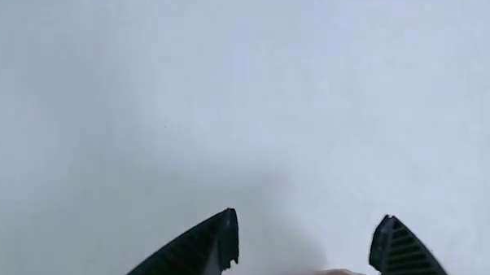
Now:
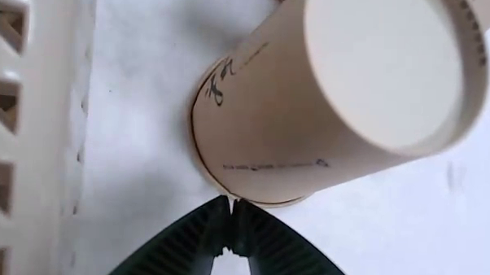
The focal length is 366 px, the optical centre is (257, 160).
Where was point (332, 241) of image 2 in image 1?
out of view
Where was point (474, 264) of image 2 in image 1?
out of view
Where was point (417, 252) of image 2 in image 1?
out of view
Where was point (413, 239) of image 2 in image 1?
out of view
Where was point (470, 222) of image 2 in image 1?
out of view
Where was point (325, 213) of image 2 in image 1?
out of view
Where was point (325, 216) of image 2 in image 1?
out of view
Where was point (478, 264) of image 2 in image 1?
out of view
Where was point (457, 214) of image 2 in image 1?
out of view
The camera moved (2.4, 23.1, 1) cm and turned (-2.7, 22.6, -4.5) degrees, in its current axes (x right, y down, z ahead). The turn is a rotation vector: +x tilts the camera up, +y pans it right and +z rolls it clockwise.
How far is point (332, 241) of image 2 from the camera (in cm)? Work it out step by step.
Match in image 1: out of view, so can't triangulate
Depth ≈ 15.6 cm
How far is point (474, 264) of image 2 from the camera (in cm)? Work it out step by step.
Match in image 1: out of view, so can't triangulate
Depth ≈ 17.8 cm
